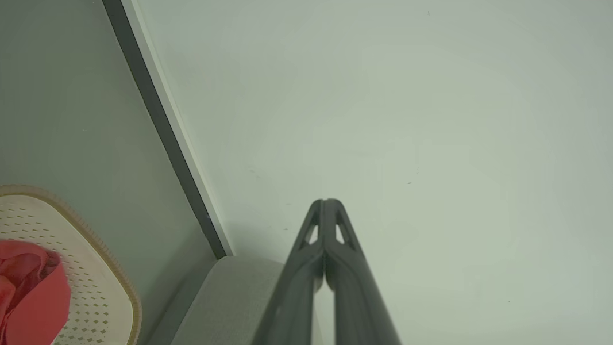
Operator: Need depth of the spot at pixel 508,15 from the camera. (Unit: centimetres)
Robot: 47.5 cm
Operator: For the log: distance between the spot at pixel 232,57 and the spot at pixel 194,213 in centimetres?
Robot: 41.1 cm
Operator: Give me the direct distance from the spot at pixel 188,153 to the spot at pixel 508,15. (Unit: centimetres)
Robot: 69.0 cm
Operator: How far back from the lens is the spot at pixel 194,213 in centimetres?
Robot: 74.6 cm
